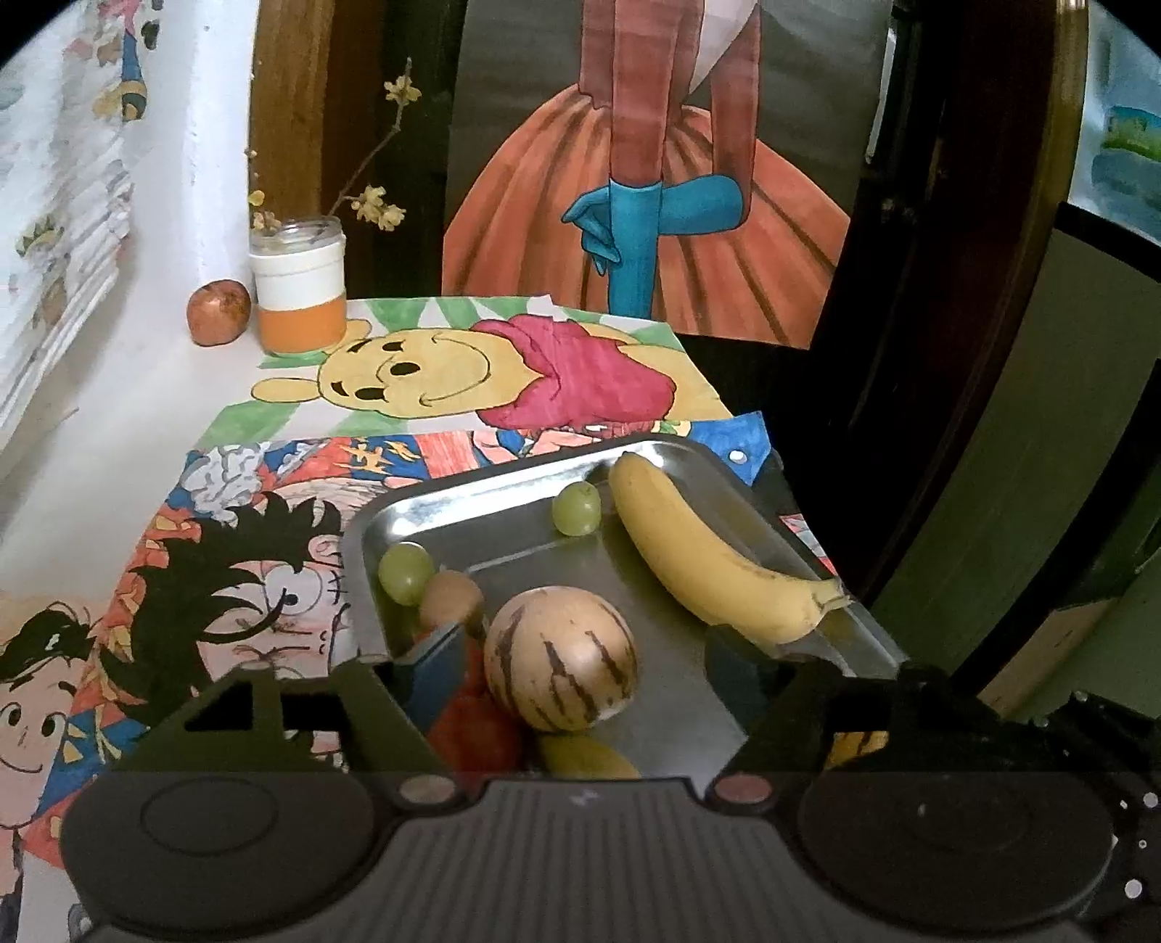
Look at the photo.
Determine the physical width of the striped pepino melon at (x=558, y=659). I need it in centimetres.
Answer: 5.0cm
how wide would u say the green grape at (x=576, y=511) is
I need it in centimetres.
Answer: 2.3cm
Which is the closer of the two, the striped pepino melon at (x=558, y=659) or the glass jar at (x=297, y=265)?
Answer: The striped pepino melon
